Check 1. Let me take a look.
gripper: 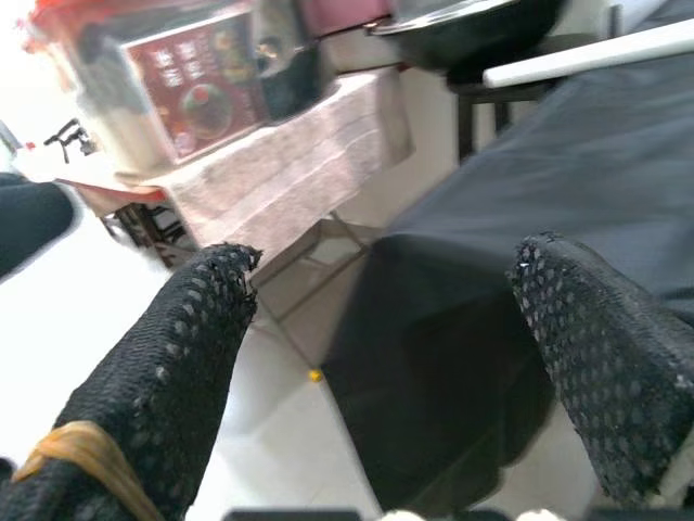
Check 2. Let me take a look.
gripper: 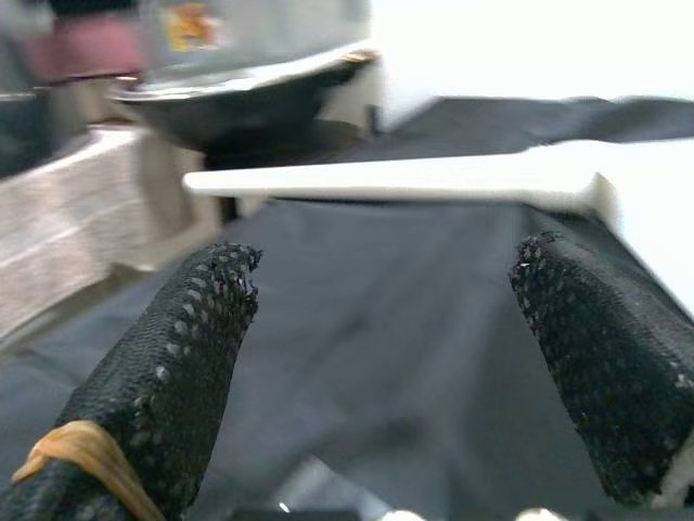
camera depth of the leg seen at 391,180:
395 millimeters
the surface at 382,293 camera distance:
283 millimeters
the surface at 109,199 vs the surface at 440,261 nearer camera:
the surface at 440,261
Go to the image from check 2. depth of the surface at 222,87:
558 millimeters
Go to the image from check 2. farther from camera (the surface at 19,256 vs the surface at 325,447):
the surface at 19,256
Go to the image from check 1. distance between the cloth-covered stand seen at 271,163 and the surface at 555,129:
520 millimeters
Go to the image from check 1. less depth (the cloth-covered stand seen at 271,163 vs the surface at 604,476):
the surface at 604,476
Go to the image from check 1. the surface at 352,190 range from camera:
964 millimeters
